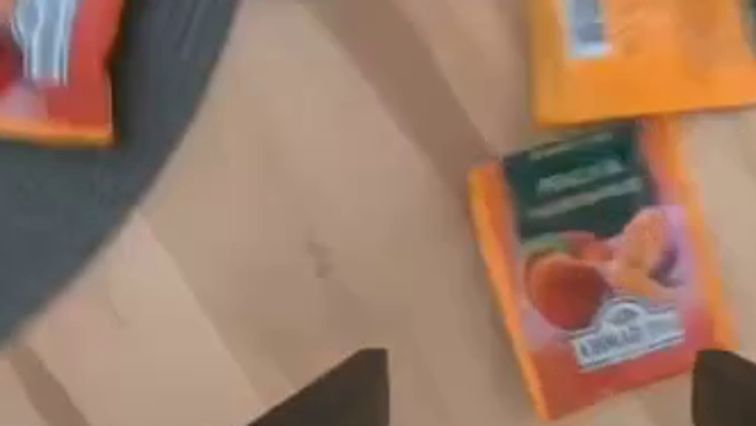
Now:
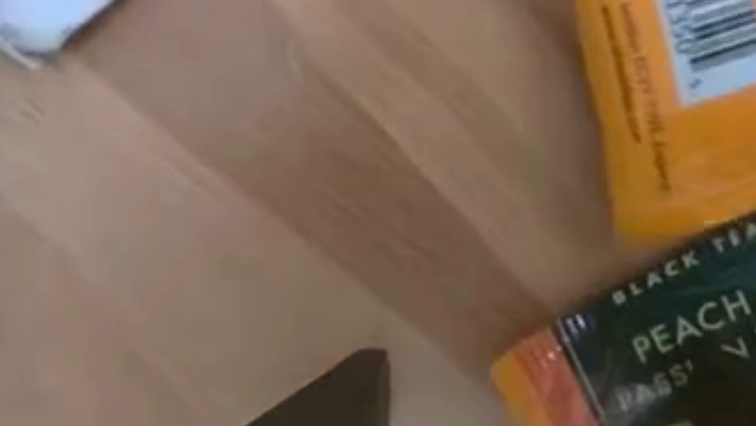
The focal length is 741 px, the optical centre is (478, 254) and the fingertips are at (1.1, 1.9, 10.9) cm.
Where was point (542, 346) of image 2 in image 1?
[492, 171]
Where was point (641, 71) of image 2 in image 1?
[556, 38]
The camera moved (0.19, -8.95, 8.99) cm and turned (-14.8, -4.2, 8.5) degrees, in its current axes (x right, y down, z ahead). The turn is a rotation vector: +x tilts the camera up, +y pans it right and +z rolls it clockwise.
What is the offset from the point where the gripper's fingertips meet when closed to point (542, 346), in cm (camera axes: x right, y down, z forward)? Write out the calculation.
In image 1: (492, 171)
Lens distortion: small
Without the rotation = (492, 171) rotated by (14.8, 4.2, -8.5) degrees = (521, -39)
Disparity in y = -39 - 346 = -385 px
Pixels from centre = -39 - 254 = -293 px
Depth = (focal length · move down - pixels from centre · move ahead) / disparity = (741 · (-8.95) - (-293) · 8.99) / (-385) = (-6631.95 - (-2634.07)) / (-385) = -3997.88 / (-385) = 10.4 cm
Right of the camera = (x - centre x) · depth / focal length = (542 - 478) · 10.4 / 741 = 0.9 cm
Down from the camera = (y - centre y) · depth / focal length = (346 - 254) · 10.4 / 741 = 1.3 cm
Offset = (right, down, depth) - fingertips = (0.9, 1.3, 10.4) - (1.1, 1.9, 10.9) = (-0.2, -0.6, -0.5) cm
Between the fingers? yes
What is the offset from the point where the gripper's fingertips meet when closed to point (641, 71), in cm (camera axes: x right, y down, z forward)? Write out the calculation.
In image 1: (556, 38)
Lens distortion: small
Without the rotation = (556, 38) rotated by (14.8, 4.2, -8.5) degrees = (572, -210)
Disparity in y = -210 - 71 = -281 px
Pixels from centre = -210 - 254 = -464 px
Depth = (focal length · move down - pixels from centre · move ahead) / disparity = (741 · (-8.95) - (-464) · 8.99) / (-281) = (-6631.95 - (-4171.36)) / (-281) = -2460.59 / (-281) = 8.8 cm
Right of the camera = (x - centre x) · depth / focal length = (641 - 478) · 8.8 / 741 = 1.9 cm
Down from the camera = (y - centre y) · depth / focal length = (71 - 254) · 8.8 / 741 = -2.2 cm
Offset = (right, down, depth) - fingertips = (1.9, -2.2, 8.8) - (1.1, 1.9, 10.9) = (0.8, -4.1, -2.1) cm
Between the fingers? no
